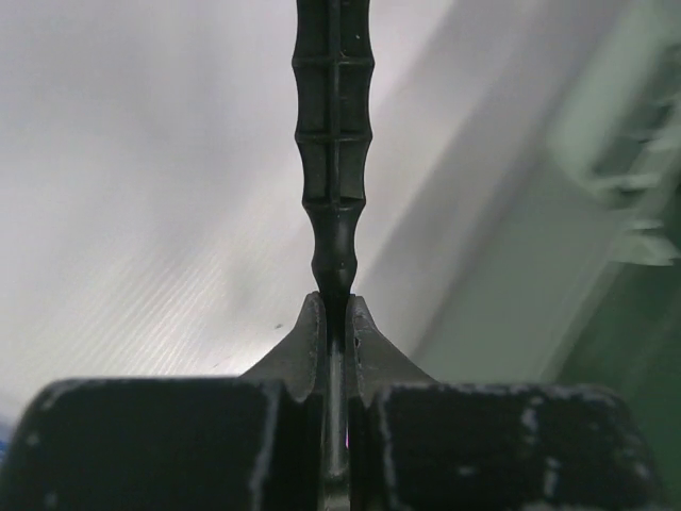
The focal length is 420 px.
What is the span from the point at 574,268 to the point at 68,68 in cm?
26.1

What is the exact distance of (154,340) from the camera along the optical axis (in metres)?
0.230

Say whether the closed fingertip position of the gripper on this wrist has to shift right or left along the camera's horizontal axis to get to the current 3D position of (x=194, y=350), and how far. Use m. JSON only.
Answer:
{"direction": "left", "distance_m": 0.084}

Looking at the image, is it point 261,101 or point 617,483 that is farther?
point 261,101

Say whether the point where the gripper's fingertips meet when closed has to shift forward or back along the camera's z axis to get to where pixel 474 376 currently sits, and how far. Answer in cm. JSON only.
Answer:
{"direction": "forward", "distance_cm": 6.0}

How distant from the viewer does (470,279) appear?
0.274 metres

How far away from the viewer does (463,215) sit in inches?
10.91

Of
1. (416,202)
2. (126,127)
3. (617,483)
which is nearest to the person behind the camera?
(617,483)

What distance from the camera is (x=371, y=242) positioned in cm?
26.1

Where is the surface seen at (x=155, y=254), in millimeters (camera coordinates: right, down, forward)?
(-102, -2, 225)

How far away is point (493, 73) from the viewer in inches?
10.70

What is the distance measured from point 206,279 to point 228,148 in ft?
0.243

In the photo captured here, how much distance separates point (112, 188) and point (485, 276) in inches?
8.61

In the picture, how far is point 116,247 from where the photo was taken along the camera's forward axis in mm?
219

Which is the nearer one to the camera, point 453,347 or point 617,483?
point 617,483

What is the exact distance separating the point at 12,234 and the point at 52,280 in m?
0.028

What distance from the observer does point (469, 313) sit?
0.816 ft

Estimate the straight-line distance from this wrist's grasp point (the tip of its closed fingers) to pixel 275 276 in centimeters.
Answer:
10.4

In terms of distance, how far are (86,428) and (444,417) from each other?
0.028m

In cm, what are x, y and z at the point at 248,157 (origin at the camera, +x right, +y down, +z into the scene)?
(-5.4, -5.7, 23.3)

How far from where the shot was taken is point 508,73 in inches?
10.82

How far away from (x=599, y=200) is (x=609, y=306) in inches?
6.39

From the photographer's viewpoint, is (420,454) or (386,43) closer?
(420,454)

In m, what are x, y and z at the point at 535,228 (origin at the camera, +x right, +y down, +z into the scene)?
(0.110, -0.018, 0.239)

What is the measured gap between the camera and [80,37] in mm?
203

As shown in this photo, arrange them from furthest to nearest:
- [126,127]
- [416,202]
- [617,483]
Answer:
[416,202] > [126,127] > [617,483]

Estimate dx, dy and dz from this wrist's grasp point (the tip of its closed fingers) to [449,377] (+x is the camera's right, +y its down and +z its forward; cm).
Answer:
(6.0, 4.8, 7.9)
